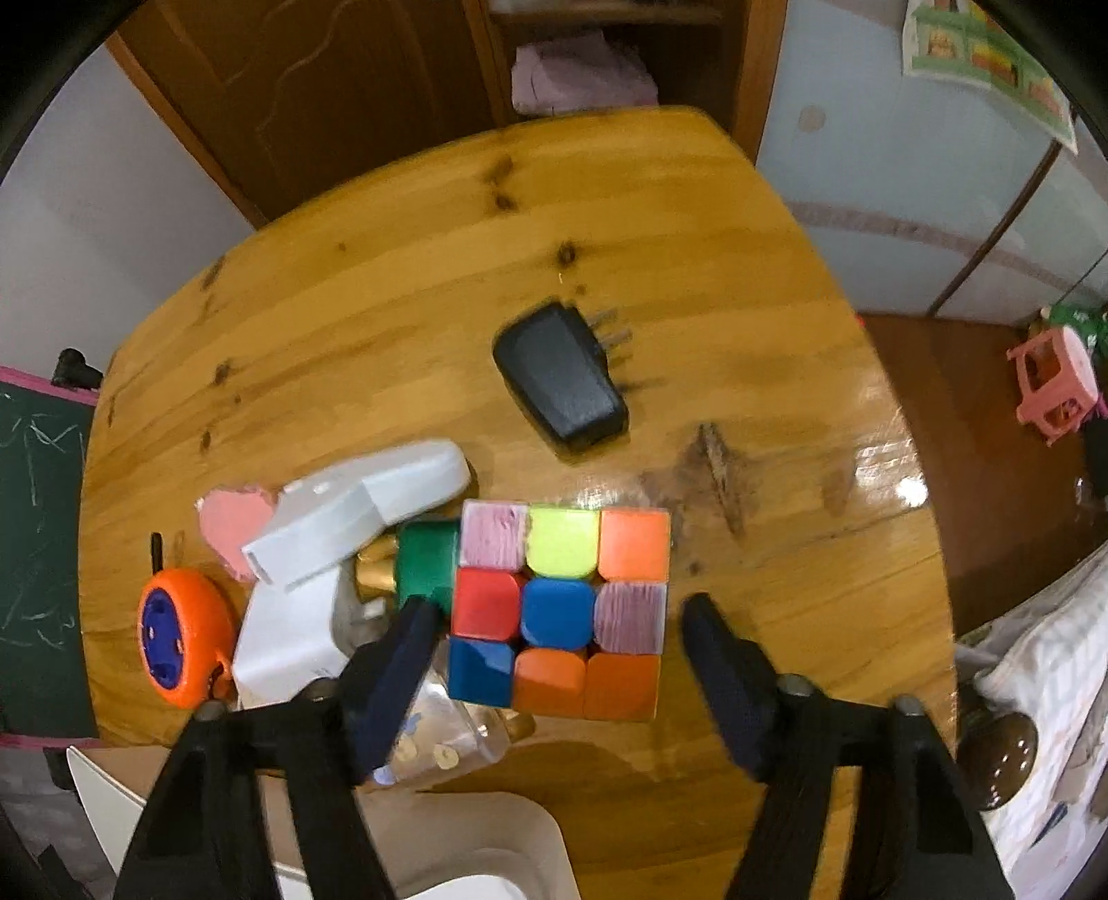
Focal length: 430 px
How wide is the black plug adapter at (561,381), so I know how far to open the claw in cm? -> 3.7
In this picture, how far from the camera is the black plug adapter at (561,381) in cm? -> 15.0
Checking: how far is the multicoloured puzzle cube at (561,610) from my camera right now in cm? -> 10.2
